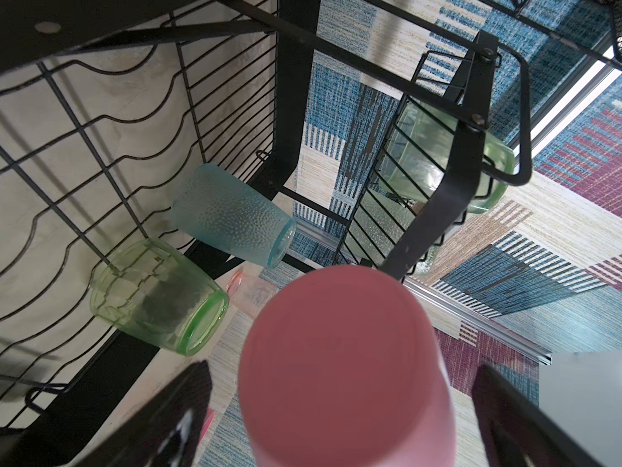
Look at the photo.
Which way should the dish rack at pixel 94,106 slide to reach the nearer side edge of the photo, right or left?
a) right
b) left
b
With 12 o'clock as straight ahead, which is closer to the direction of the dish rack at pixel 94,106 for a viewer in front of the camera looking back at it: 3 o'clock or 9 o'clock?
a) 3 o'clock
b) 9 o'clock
a
